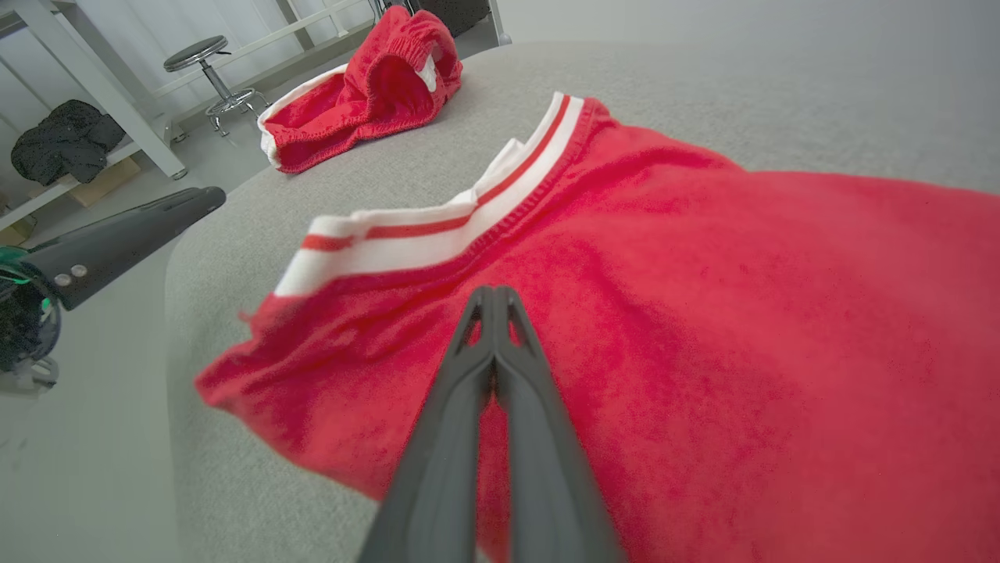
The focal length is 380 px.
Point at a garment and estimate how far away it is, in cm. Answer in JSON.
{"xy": [380, 96], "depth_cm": 32.3}
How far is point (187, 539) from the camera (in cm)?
13.9
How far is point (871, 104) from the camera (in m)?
0.194
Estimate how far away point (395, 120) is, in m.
0.331
